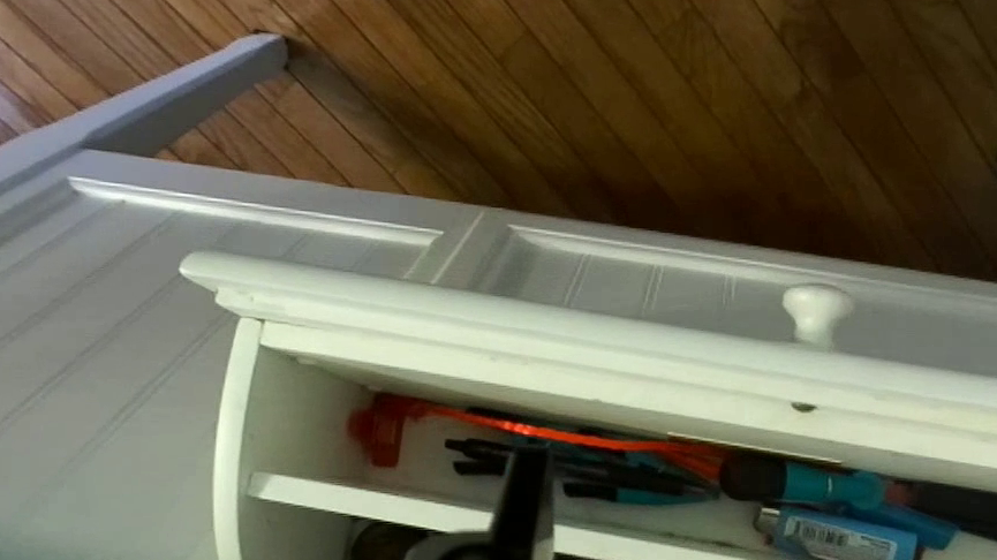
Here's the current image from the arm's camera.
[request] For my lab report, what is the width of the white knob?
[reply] Maybe 2.3 cm.
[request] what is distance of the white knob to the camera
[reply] It's about 33.8 cm away.
